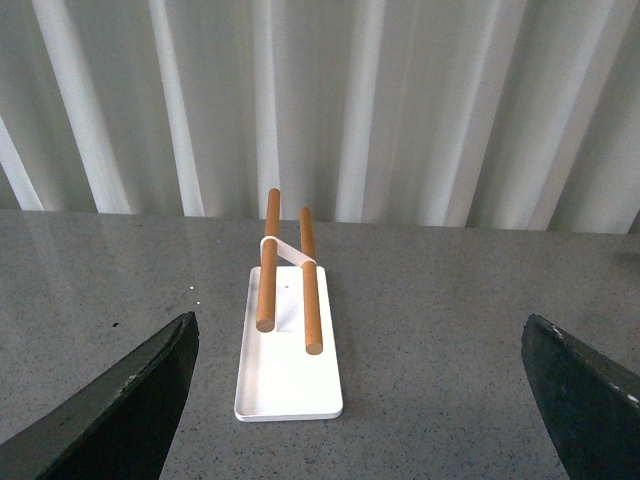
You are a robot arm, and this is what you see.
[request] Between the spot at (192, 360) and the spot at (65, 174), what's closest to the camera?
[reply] spot at (192, 360)
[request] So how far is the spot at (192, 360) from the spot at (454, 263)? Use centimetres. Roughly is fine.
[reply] 59
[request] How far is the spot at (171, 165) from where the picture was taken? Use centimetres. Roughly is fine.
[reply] 72
